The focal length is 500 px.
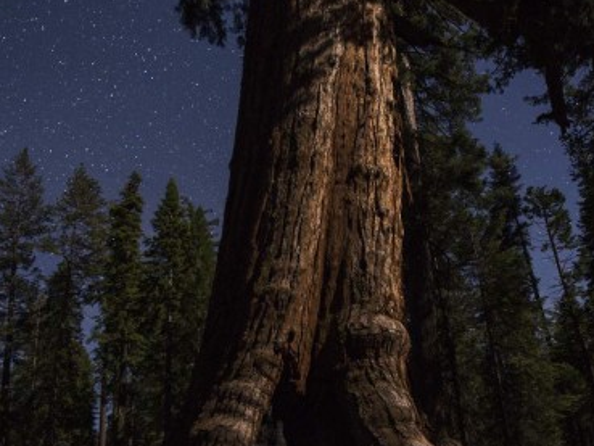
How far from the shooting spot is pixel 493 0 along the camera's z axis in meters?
5.66

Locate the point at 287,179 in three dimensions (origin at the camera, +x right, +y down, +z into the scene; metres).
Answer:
(-0.07, -0.36, 4.23)

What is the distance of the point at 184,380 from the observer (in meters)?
25.7

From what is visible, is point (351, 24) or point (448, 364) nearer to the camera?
point (351, 24)

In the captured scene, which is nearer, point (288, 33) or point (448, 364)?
point (288, 33)

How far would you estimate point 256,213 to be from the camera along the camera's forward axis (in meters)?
4.23

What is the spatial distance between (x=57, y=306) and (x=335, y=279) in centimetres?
2693

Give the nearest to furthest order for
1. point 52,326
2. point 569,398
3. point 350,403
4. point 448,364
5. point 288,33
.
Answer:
point 350,403, point 288,33, point 448,364, point 569,398, point 52,326

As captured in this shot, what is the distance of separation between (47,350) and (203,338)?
2790 cm

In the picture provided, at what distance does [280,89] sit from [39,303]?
29.6 meters

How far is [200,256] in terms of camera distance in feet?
91.9

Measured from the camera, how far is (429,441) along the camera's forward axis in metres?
3.33

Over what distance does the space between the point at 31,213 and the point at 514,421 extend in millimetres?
26948

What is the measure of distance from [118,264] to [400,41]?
2041cm

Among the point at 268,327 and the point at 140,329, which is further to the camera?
the point at 140,329

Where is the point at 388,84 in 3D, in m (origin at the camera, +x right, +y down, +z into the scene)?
(0.91, -1.35, 4.91)

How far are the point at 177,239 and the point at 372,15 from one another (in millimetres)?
23183

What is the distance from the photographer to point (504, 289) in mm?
19509

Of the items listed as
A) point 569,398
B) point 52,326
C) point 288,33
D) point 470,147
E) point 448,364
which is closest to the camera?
point 288,33

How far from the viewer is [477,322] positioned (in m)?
20.6

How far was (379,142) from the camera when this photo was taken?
461cm

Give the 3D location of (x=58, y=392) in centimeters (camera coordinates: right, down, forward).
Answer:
(-1255, 899, 2769)

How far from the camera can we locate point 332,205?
4.30 meters
